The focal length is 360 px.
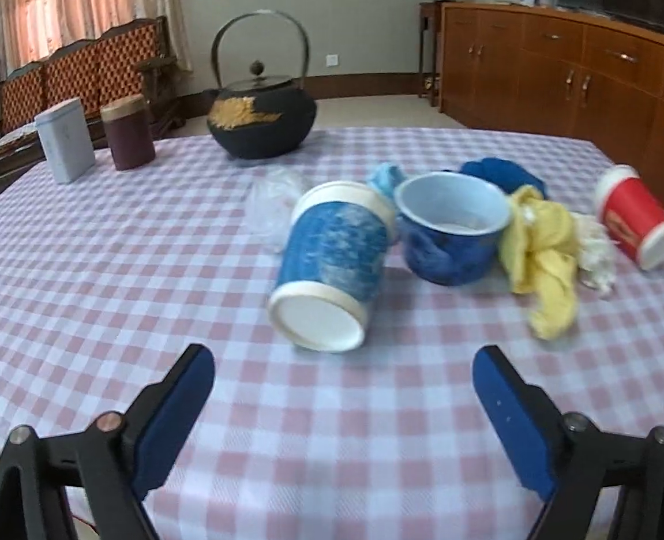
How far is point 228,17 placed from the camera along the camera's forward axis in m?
1.910

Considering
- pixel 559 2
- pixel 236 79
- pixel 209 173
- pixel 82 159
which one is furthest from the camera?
pixel 236 79

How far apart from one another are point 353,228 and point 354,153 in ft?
0.876

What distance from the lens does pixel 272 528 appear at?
125 mm

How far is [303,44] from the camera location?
355mm

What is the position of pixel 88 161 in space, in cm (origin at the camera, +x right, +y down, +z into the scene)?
(-41.7, -17.9, 47.6)

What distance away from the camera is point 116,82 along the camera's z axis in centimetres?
181.7

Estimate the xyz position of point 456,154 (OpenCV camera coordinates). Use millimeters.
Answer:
(160, -148, 417)

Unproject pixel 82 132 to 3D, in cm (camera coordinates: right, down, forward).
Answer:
(-41.9, -22.3, 44.8)

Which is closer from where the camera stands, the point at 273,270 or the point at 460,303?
the point at 460,303

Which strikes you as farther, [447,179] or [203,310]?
[447,179]

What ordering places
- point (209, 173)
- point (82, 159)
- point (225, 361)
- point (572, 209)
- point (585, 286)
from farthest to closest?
point (82, 159)
point (209, 173)
point (572, 209)
point (585, 286)
point (225, 361)

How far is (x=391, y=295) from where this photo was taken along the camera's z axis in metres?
0.236

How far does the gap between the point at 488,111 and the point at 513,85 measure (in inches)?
10.56

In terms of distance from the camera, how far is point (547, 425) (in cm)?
6.8

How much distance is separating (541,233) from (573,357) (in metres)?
0.087

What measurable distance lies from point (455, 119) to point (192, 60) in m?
1.875

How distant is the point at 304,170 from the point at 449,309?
0.822ft

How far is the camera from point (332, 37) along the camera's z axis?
2133 mm

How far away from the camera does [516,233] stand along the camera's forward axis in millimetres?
212

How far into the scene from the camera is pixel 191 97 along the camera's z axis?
222.7 cm

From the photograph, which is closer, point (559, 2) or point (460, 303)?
point (460, 303)

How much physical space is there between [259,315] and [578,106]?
1398 mm
